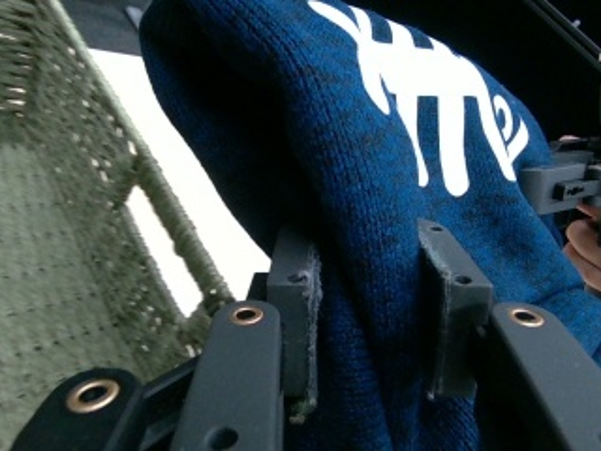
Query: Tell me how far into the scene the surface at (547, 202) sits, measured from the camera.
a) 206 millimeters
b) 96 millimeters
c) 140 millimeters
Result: a
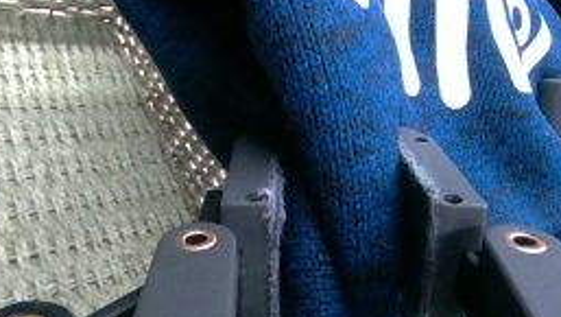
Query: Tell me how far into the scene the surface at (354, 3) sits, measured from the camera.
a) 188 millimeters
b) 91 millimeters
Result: b
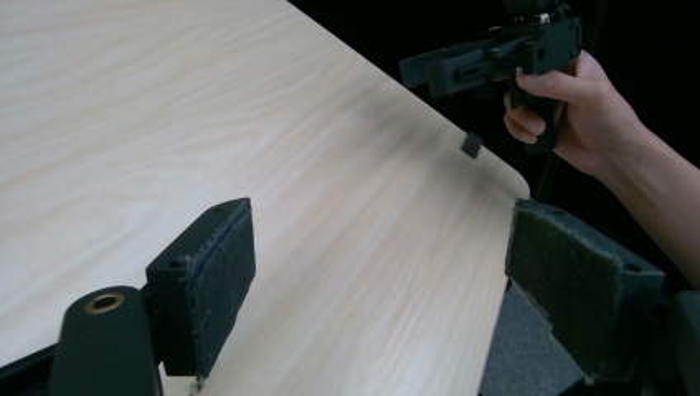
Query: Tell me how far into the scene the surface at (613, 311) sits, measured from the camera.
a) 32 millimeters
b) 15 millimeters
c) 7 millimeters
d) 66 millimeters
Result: d
